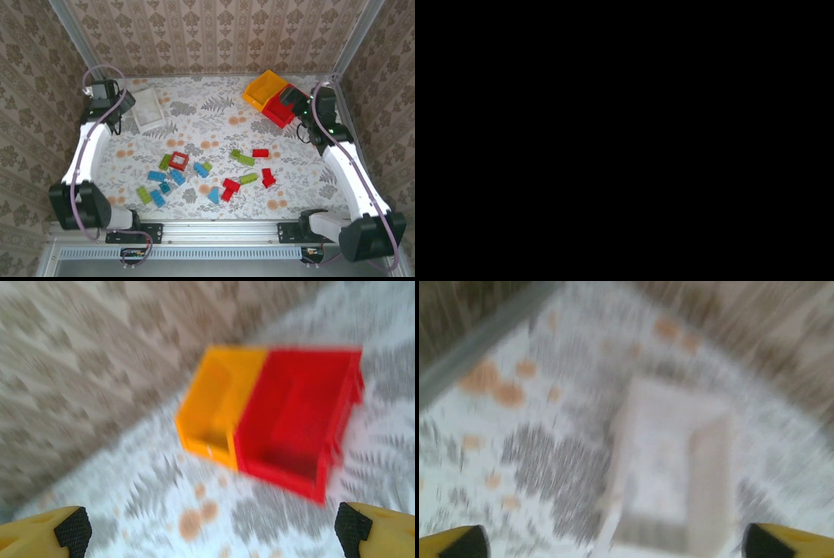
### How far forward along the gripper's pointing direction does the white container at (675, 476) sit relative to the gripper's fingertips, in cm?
22.4

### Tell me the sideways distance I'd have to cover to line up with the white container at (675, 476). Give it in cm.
7.6 right

